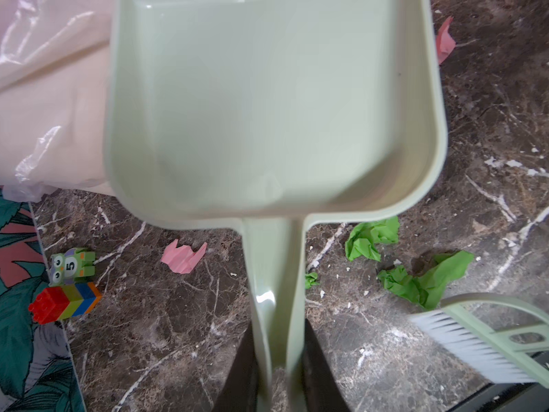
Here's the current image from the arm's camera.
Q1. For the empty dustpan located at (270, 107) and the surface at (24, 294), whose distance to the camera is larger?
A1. Of the two, the empty dustpan located at (270, 107) and the surface at (24, 294), the farther is the surface at (24, 294).

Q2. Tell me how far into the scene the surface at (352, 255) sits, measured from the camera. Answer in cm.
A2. The surface at (352, 255) appears at a camera distance of 28.9 centimeters.

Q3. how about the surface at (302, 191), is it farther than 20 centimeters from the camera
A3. No

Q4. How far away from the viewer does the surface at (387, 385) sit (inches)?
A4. The estimated depth of the surface at (387, 385) from the camera is 10.8 inches.

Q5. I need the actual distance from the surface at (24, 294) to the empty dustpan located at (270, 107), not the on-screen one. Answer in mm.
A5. The distance from the surface at (24, 294) to the empty dustpan located at (270, 107) is 576 millimeters.

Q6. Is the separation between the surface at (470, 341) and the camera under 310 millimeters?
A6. Yes

